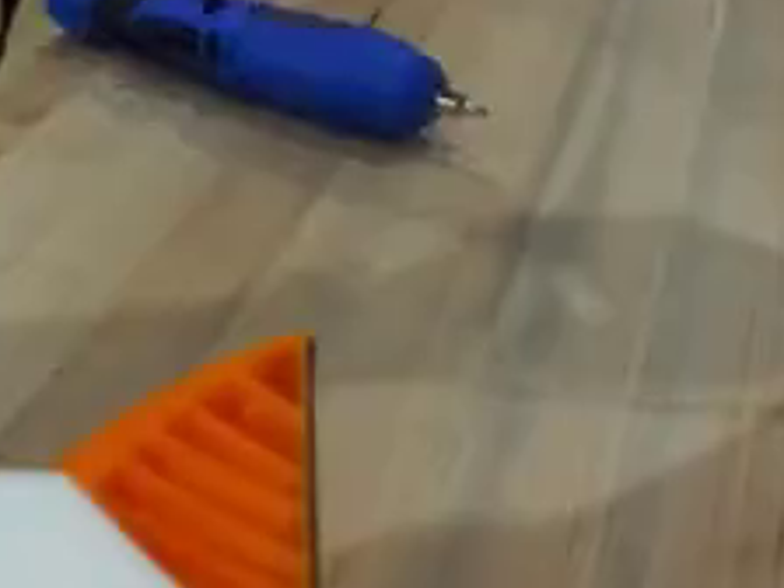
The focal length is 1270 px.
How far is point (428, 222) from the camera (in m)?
0.537
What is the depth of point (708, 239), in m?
0.539
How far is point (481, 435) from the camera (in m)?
0.431
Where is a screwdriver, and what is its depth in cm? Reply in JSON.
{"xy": [327, 71], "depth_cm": 56.7}
